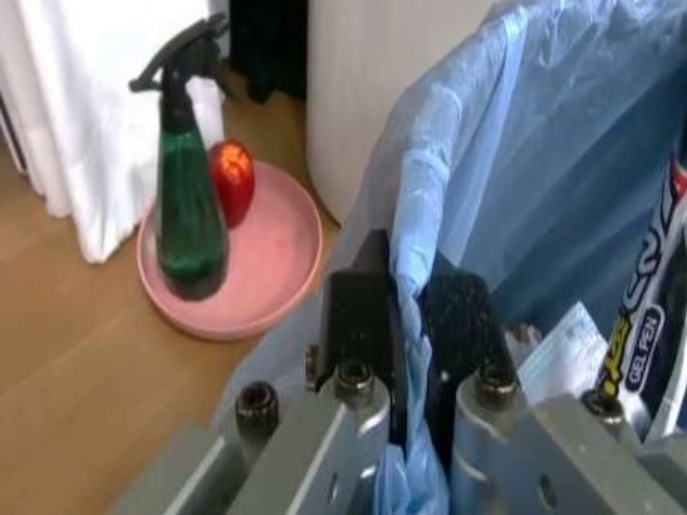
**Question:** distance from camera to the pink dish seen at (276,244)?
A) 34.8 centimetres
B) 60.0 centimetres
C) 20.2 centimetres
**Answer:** B

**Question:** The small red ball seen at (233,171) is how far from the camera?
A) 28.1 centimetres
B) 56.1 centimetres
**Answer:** B

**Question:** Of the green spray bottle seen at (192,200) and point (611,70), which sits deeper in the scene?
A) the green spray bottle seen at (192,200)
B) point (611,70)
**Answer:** A

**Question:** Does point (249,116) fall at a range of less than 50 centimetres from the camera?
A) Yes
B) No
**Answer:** B

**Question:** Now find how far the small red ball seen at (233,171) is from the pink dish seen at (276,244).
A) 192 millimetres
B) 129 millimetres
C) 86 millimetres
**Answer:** C

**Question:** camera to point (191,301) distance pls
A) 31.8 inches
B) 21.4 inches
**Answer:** B

